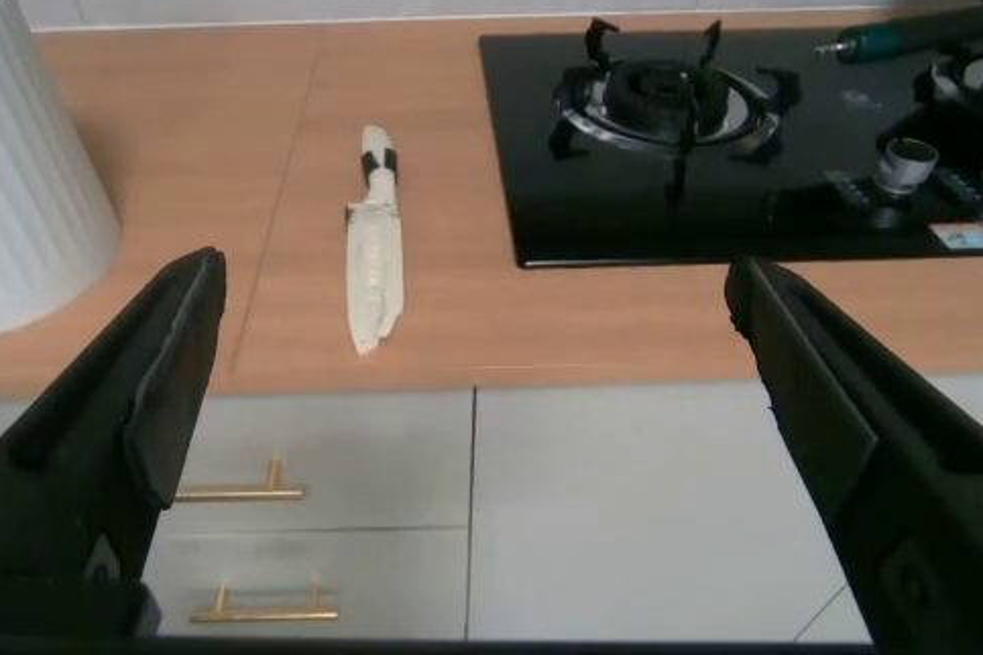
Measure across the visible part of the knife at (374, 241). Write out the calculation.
True span ≈ 3.9 cm
Edges: (347, 241), (399, 241)
Span in the image = 399 − 347 = 52 px
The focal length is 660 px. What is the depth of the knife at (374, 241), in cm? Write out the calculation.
Distance = focal length × true span ÷ span in the image = 660 × 3.9 ÷ 52 = 49.5 cm
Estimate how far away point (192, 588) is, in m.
0.690
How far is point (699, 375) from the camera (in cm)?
42.5
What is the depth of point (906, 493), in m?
0.079
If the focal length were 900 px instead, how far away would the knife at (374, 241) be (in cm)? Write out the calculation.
Distance = focal length × true span ÷ span in the image = 900 × 3.9 ÷ 52 = 67.5 cm
